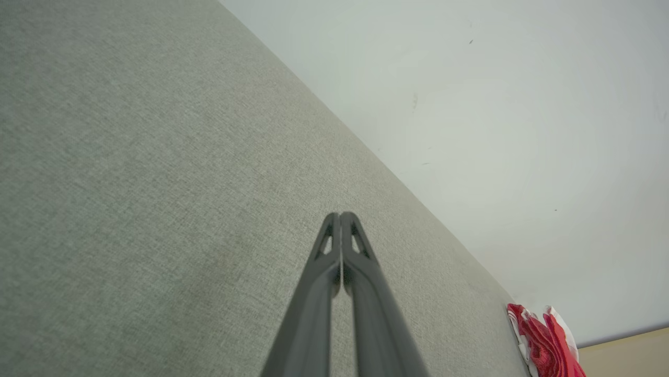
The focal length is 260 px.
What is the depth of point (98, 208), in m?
0.121
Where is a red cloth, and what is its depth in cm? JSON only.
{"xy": [556, 363], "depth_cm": 35.9}
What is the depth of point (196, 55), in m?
0.230
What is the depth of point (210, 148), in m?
0.182
